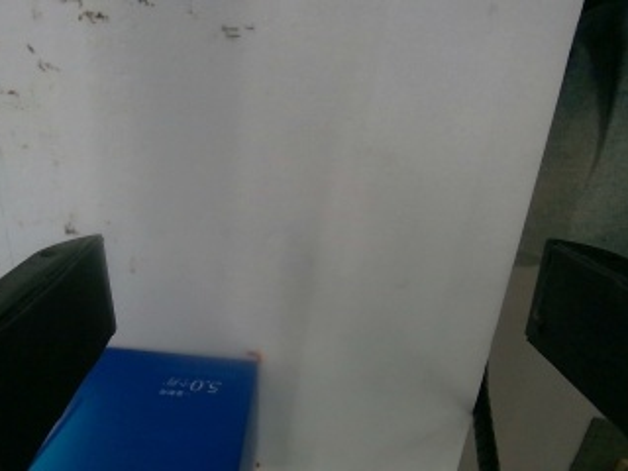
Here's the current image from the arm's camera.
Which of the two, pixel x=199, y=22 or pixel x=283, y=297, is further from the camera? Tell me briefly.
Probably pixel x=283, y=297.
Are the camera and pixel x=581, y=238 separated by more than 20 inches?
No.
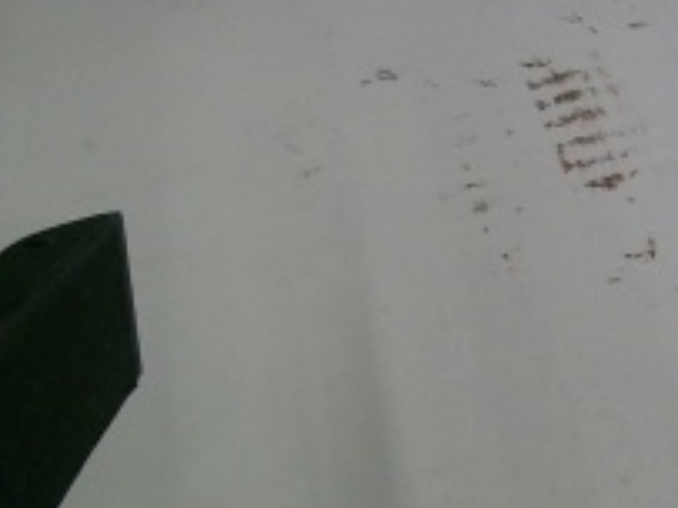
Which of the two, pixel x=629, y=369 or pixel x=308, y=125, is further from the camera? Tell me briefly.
Probably pixel x=308, y=125.
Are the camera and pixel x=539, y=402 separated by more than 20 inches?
No.
